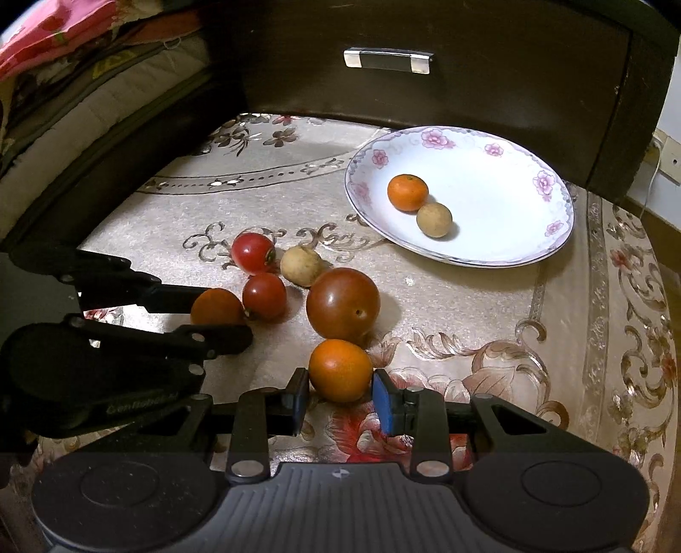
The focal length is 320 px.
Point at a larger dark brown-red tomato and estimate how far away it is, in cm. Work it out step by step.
Location: (344, 300)
Endpoints: (307, 297), (379, 311)
Apparent size = sqrt((379 - 307)**2 + (311 - 297)**2) = 73 px
Actual size ~ 3.9 cm
Distance from the camera = focal length * actual size / apparent size = 320 * 3.9 / 73 = 17.1 cm
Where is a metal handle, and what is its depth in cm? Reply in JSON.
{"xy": [370, 58], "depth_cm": 24.0}
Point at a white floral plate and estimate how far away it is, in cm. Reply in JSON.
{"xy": [509, 204], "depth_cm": 22.7}
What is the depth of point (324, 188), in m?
0.271
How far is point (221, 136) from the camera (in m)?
0.363
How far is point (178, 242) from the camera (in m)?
0.252
